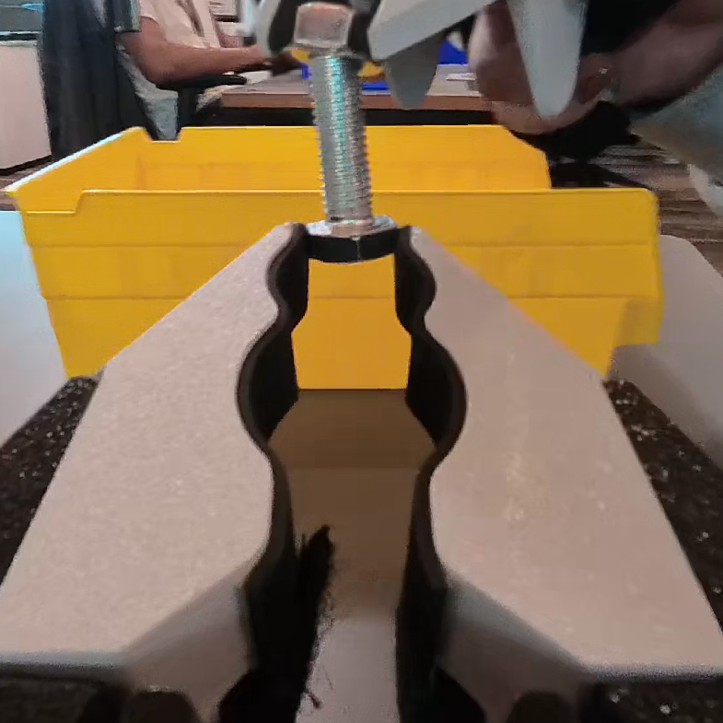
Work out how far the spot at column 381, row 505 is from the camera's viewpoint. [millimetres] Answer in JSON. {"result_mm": 286}
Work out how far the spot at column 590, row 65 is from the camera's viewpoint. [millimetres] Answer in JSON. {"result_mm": 207}
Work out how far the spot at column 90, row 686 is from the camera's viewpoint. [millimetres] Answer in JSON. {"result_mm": 64}
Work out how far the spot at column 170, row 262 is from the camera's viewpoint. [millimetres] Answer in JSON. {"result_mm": 328}
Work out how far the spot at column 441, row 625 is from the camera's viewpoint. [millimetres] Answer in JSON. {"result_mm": 74}
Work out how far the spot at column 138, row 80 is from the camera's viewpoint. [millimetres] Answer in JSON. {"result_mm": 2017}
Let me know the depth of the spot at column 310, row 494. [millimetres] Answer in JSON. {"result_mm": 292}
